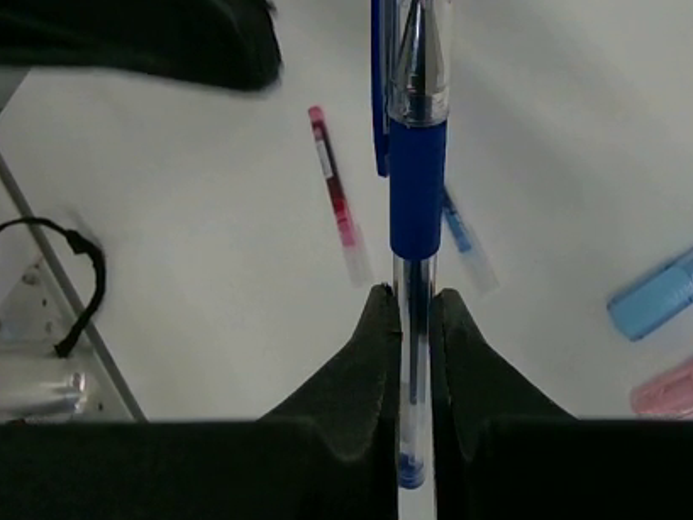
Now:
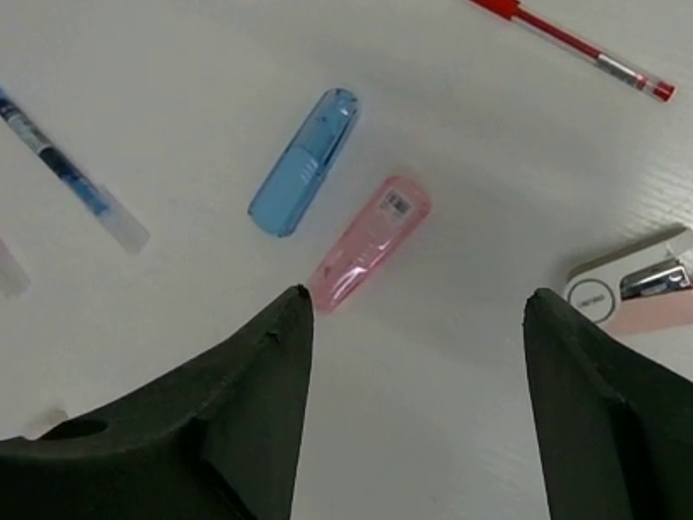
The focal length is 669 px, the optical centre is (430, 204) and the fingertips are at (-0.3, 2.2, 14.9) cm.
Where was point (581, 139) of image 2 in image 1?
out of view
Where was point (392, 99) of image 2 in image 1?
out of view
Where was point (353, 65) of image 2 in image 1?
out of view
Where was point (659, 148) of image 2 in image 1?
out of view
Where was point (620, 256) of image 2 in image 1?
out of view
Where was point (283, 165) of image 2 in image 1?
[660, 278]
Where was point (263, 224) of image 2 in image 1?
[618, 323]
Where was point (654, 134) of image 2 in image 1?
out of view
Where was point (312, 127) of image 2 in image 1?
out of view
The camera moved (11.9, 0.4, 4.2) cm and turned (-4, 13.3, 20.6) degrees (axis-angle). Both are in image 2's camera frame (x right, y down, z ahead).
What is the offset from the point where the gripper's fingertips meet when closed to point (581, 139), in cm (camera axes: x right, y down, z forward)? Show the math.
Same point in image 1: out of view, so can't triangulate
Depth by eye ≈ 32.2 cm
Right of the camera = (x − centre x) × depth / focal length = (581 − 430) × 32.2 / 669 = 7.3 cm
Down from the camera = (y − centre y) × depth / focal length = (139 − 204) × 32.2 / 669 = -3.1 cm
Offset = (right, down, depth) − fingertips = (7.3, -3.1, 32.2) − (-0.3, 2.2, 14.9) = (7.6, -5.3, 17.3) cm
Is that point where the fingertips would close? no
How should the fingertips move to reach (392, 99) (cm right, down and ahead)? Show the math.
Same point in image 1: out of view, so can't triangulate
Depth by eye ≈ 34.4 cm
Right of the camera = (x − centre x) × depth / focal length = (392 − 430) × 34.4 / 669 = -2.0 cm
Down from the camera = (y − centre y) × depth / focal length = (99 − 204) × 34.4 / 669 = -5.4 cm
Offset = (right, down, depth) − fingertips = (-2.0, -5.4, 34.4) − (-0.3, 2.2, 14.9) = (-1.7, -7.6, 19.5) cm
Is that point where the fingertips would close? no
